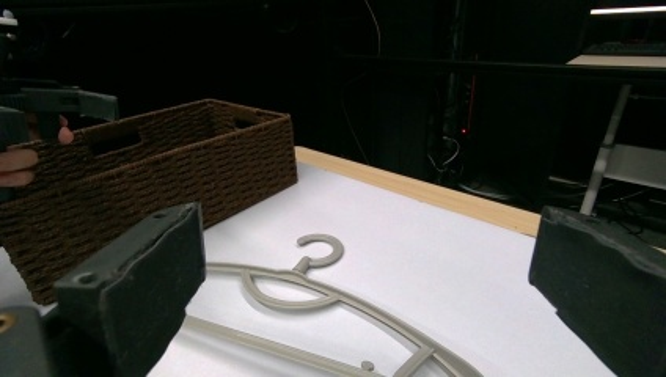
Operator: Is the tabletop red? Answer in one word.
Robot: No
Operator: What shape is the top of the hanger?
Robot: A curved hook
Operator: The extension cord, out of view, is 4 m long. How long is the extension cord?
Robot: The extension cord is 4 m long.
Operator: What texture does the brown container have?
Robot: A woven texture
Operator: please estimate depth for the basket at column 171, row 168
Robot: About 431 millimetres.
